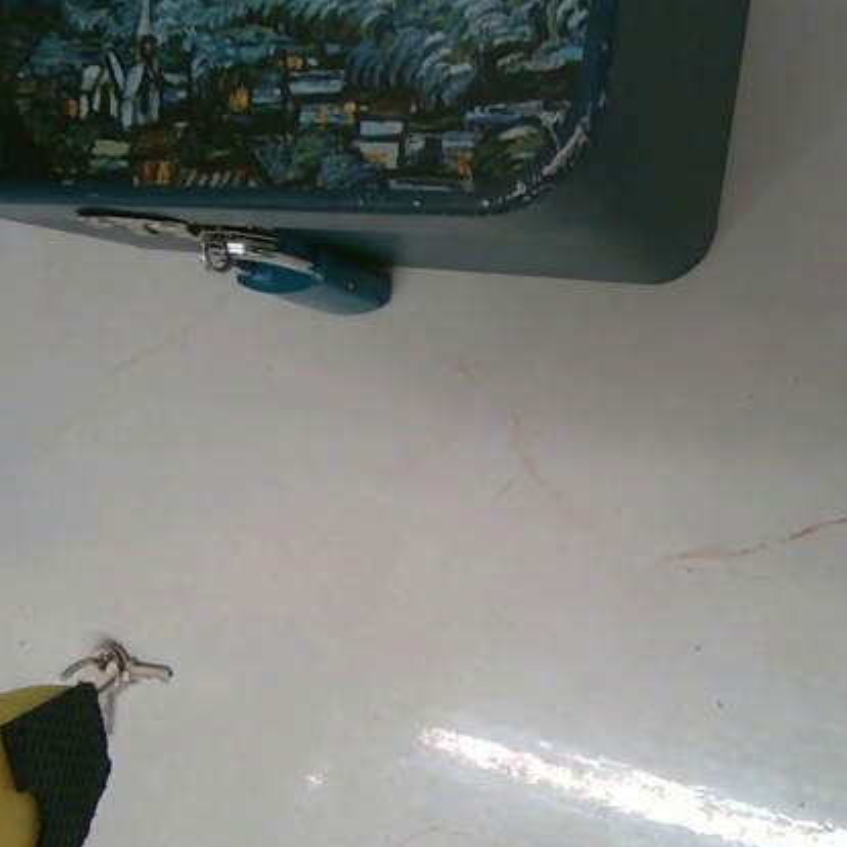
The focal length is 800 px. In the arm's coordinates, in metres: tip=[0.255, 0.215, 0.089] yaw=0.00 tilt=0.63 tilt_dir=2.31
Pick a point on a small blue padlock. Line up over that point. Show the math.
Small blue padlock: pixel (314, 279)
Where the gripper would land: (661, 604)
Gap right in the image ≈ -0.061 m
Gap up in the image ≈ 0.065 m
Image right, in the arm's axes = (cos(yaw), sin(yaw)) = (cos(0.00), sin(0.00)) = (1.000, 0.000)
Image up, in the arm's axes = (-sin(yaw), cos(yaw)) = (0.000, 1.000)
Move = gap right × image right + gap up × image up = -0.061 × (1.000, 0.000) + 0.065 × (0.000, 1.000) = (-0.061, 0.065) m
Target = tip + move = (0.255, 0.215) + (-0.061, 0.065) = (0.194, 0.280) m
Distance to move = √((-0.061)² + 0.065²) = 0.089 m
Lined up before moving (within 0.02 m)? 0.089 ≥ 0.02, so no
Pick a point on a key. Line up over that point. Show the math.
Key: pixel (121, 665)
Where the gripper would land: (661, 604)
Gap right in the image ≈ -0.160 m
Gap up in the image ≈ -0.034 m
Image right, in the arm's axes = (cos(yaw), sin(yaw)) = (cos(0.00), sin(0.00)) = (1.000, 0.000)
Image up, in the arm's axes = (-sin(yaw), cos(yaw)) = (0.000, 1.000)
Move = gap right × image right + gap up × image up = -0.160 × (1.000, 0.000) + (-0.034) × (0.000, 1.000) = (-0.160, -0.034) m
Target = tip + move = (0.255, 0.215) + (-0.160, -0.034) = (0.095, 0.181) m
Distance to move = √((-0.160)² + (-0.034)²) = 0.164 m
Lined up before moving (within 0.02 m)? 0.164 ≥ 0.02, so no
